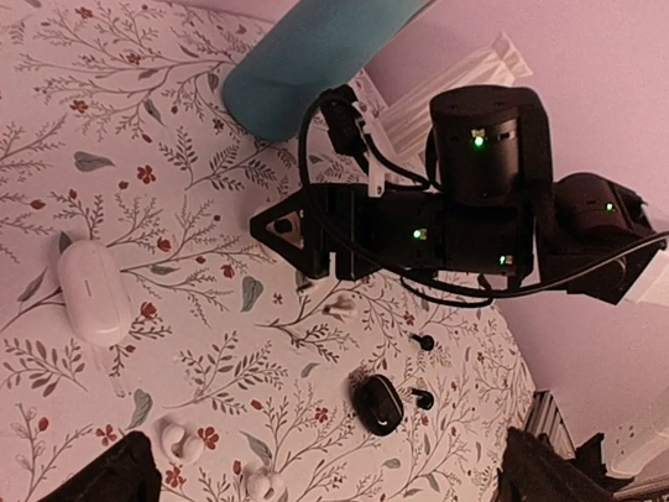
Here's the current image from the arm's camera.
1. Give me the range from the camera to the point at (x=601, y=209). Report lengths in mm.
228 mm
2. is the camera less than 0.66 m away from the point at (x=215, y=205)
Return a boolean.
True
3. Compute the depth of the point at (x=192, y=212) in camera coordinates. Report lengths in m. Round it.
0.32 m
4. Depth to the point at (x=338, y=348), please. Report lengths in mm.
371 mm
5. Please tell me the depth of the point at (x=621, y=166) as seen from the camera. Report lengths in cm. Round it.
54 cm
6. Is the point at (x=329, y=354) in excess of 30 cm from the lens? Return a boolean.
True
